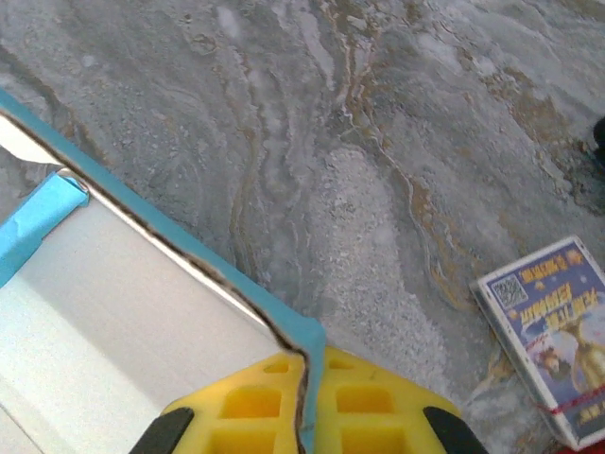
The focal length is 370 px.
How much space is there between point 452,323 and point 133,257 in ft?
0.662

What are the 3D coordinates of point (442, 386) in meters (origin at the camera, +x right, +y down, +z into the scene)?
(0.077, 0.087, 0.202)

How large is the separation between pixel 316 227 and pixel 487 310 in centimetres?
10.8

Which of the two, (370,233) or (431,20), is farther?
(431,20)

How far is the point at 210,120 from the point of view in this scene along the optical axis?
0.260 metres

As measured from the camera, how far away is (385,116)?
24.5 centimetres

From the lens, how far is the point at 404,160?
0.236 m

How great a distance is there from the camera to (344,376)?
2.94 inches

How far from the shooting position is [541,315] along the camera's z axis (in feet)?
0.615

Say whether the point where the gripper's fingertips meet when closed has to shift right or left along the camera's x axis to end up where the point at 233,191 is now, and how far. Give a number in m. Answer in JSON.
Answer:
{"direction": "left", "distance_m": 0.047}

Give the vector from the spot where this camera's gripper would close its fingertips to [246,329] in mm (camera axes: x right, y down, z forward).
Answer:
(-36, 26, 128)

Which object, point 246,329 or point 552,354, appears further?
point 246,329

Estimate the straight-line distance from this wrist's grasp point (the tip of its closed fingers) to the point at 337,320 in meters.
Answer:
0.126

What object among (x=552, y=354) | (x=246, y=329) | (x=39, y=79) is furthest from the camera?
(x=39, y=79)

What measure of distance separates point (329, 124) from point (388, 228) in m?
0.081

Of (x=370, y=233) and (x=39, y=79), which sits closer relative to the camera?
(x=370, y=233)

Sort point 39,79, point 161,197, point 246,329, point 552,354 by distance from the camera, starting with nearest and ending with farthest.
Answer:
point 552,354
point 246,329
point 161,197
point 39,79

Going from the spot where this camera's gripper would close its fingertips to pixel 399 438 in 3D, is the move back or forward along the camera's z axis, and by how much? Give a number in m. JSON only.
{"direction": "back", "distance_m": 0.035}

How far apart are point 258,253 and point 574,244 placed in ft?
0.580

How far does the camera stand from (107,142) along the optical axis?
26.6 cm

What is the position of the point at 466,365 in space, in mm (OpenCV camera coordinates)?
(90, 76, 203)

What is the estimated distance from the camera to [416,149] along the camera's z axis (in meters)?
0.237

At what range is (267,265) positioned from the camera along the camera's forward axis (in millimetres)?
230

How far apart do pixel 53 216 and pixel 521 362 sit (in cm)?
29.3

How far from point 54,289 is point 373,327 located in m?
0.209

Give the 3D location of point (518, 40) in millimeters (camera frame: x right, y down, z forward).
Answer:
(145, -127, 247)

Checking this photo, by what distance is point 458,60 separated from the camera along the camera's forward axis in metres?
0.249
